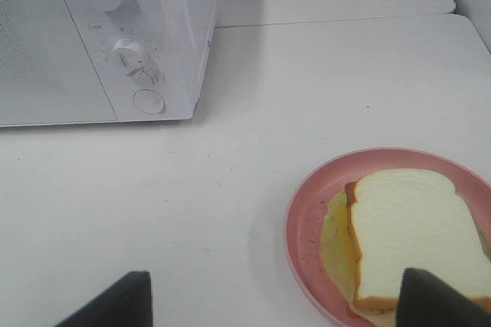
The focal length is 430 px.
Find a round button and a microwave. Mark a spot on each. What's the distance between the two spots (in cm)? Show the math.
Round button: pixel (148, 100), depth: about 50.3 cm
Microwave: pixel (82, 60), depth: about 46.6 cm
Offset in the image plane: about 6.8 cm
Depth offset = 50.3 - 46.6 = 3.7 cm
Distance = sqrt(offset in the image plane^2 + depth offset^2) = sqrt(6.8^2 + 3.7^2) = 7.7 cm
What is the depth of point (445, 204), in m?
0.37
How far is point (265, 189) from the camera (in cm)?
46.5
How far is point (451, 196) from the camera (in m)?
0.38
